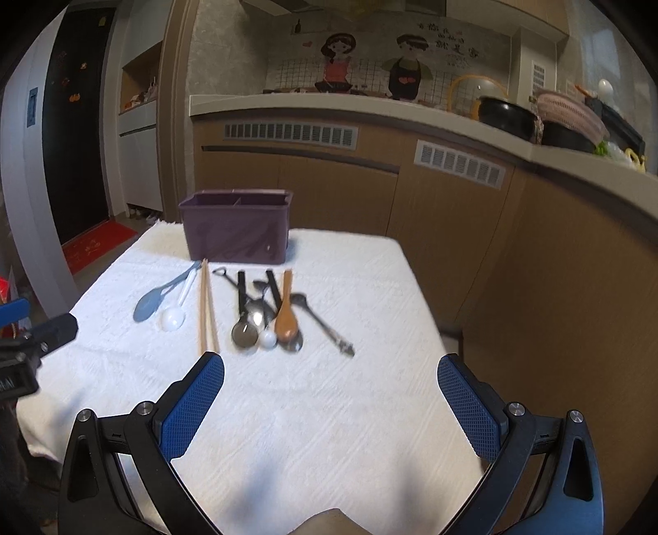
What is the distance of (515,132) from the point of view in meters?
0.562

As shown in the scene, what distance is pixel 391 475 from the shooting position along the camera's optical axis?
16.5 centimetres

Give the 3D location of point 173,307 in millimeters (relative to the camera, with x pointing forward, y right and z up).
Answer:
(284, -204, -37)

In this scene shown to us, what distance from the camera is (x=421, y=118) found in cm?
60.9

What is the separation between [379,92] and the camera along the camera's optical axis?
105.3cm

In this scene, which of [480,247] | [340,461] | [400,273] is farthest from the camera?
[480,247]

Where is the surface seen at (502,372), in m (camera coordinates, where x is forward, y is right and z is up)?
(0.531, 0.464, -0.251)

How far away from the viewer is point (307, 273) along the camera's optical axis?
388 mm

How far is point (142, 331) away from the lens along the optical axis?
24.1 cm

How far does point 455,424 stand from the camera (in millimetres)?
208

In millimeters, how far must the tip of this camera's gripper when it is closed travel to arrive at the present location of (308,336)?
164

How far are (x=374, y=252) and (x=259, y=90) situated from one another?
1.420 meters

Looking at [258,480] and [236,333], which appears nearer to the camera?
[258,480]

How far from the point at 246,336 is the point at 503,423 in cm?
25.9

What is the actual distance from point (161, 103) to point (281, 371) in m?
1.261

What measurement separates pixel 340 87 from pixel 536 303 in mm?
1359

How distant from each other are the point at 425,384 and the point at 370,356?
7.1 cm

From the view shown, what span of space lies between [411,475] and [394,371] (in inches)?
4.73

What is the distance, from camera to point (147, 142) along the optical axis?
4.087 feet

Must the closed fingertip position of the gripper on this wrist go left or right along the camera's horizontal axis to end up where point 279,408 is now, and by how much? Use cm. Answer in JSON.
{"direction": "left", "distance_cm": 4.8}

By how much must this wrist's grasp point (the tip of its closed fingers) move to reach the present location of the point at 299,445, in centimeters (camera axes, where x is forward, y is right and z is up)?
(5.3, -2.7, -10.5)

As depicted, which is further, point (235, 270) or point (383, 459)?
point (235, 270)

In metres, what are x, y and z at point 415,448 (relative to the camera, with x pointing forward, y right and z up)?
(0.187, 0.080, -0.158)

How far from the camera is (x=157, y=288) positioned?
30.1cm

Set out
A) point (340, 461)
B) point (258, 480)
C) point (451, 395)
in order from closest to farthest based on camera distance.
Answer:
1. point (451, 395)
2. point (258, 480)
3. point (340, 461)

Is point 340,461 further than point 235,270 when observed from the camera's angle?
No

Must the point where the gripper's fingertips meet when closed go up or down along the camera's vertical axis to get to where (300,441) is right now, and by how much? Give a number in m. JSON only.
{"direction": "down", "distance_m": 0.104}
